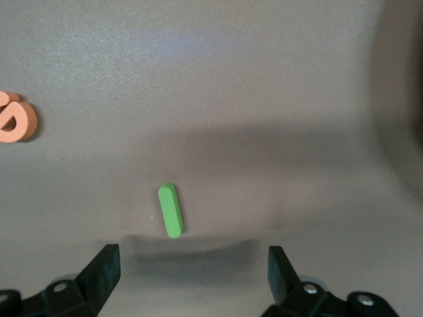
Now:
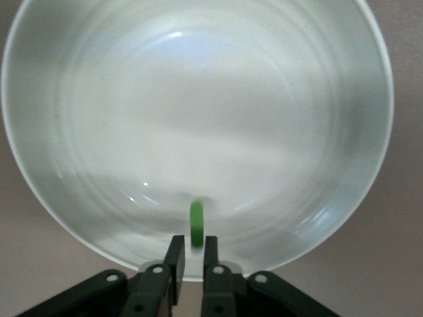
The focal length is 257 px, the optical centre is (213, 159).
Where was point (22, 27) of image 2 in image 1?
out of view
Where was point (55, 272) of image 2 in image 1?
[398, 298]
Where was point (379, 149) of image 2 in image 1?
out of view
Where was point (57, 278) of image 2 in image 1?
[400, 307]
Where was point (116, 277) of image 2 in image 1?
on the gripper
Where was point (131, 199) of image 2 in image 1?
out of view
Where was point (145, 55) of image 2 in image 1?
out of view
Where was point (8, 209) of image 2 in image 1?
[349, 220]
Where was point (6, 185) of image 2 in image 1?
[351, 187]
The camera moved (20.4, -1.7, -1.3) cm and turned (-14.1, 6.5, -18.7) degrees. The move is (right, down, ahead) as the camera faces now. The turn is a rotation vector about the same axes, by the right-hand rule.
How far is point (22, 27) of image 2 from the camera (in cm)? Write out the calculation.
Match in image 1: out of view, so can't triangulate
Depth by eye: about 11.0 cm
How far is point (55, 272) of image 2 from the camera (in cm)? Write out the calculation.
Match in image 1: (398, 298)
Lens distortion: small
Corrected for the turn = (398, 298) rotated by (14.1, -6.5, 18.7) degrees = (305, 258)
Disparity in x = 305 - 55 = 250 px
Pixels from centre = 305 - 213 = 92 px
Depth = (focal length * move right - pixels from centre * move ahead) / disparity = (257 * 20.4 - 92 * (-1.3)) / 250 = (5242.8 - (-119.6)) / 250 = 5362.4 / 250 = 21.4 cm
